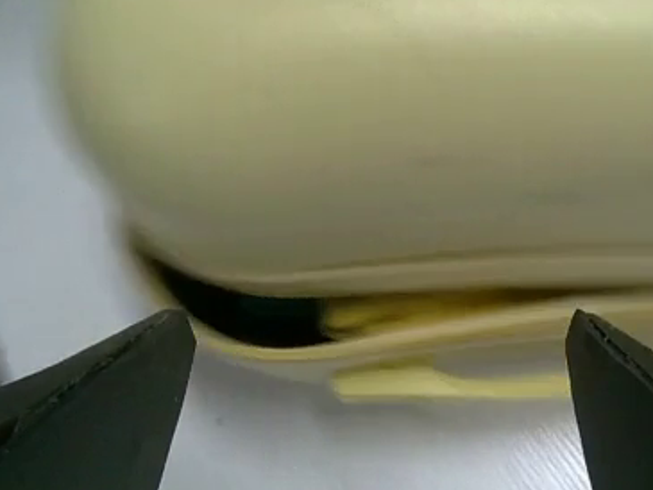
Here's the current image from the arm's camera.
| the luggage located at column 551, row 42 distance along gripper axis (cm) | 10.1 |
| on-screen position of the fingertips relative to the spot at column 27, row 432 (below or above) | above |
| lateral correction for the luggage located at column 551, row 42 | right |
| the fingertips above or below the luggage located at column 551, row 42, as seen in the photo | below |
